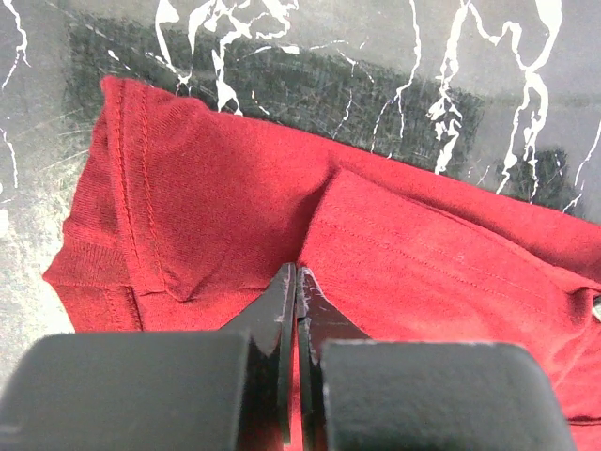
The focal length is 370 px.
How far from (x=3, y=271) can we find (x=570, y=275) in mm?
263

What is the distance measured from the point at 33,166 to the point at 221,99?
7.1 centimetres

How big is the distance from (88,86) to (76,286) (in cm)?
7.1

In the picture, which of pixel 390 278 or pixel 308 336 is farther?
pixel 390 278

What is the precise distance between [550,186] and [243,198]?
17.0 centimetres

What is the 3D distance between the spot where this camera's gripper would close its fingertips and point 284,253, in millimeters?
11

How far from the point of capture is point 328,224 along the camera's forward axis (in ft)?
0.48

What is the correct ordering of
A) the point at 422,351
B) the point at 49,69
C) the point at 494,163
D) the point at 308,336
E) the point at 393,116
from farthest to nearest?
the point at 494,163, the point at 393,116, the point at 49,69, the point at 308,336, the point at 422,351

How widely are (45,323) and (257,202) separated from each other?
99mm

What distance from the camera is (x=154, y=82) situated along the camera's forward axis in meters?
0.13

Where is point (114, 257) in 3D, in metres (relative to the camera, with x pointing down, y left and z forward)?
(0.010, 0.067, 0.129)

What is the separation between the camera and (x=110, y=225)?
12.4 centimetres

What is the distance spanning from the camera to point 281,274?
0.13 m

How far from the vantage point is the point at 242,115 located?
0.467ft

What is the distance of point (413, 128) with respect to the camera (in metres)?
0.17

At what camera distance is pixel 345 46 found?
14.5 centimetres

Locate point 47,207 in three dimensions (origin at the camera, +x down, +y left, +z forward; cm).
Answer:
(-0.8, 9.3, 13.3)

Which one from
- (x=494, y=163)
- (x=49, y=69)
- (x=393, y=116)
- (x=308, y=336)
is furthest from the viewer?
(x=494, y=163)

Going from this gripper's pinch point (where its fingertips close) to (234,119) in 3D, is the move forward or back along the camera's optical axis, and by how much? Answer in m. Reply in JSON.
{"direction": "back", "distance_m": 0.018}

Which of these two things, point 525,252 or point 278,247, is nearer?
point 278,247

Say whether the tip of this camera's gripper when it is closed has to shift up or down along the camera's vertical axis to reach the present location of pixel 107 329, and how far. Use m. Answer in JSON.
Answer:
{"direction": "down", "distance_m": 0.021}

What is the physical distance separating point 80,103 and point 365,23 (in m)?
0.11

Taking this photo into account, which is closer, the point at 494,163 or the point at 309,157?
the point at 309,157

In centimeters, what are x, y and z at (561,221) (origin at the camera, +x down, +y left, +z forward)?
(-0.4, -14.3, 20.0)

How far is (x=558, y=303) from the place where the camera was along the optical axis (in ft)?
0.64

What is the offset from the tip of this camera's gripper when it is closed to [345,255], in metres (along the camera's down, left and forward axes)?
(-0.008, -0.020, 0.005)

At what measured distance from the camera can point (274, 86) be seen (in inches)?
5.61
